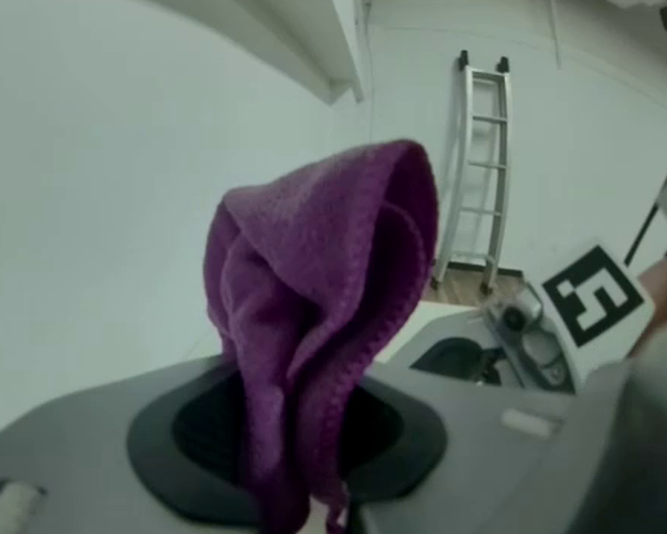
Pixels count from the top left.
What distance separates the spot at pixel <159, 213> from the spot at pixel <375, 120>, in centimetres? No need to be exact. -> Approx. 154 cm
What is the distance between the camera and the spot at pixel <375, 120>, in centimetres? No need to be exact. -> Approx. 136 cm
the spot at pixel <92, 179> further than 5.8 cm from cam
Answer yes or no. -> Yes
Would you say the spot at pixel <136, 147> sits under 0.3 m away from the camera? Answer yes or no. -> Yes
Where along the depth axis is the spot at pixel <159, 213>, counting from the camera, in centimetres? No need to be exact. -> Approx. 21 cm
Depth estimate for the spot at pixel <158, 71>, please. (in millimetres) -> Approx. 146 mm
